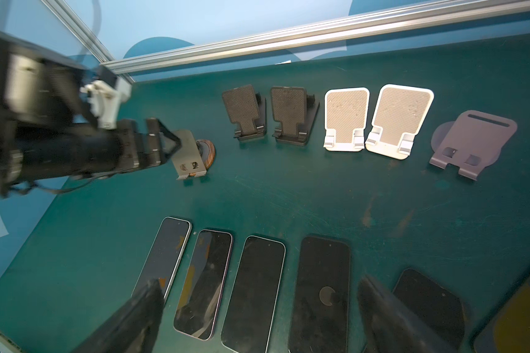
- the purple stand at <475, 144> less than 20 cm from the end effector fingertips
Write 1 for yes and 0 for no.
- 0
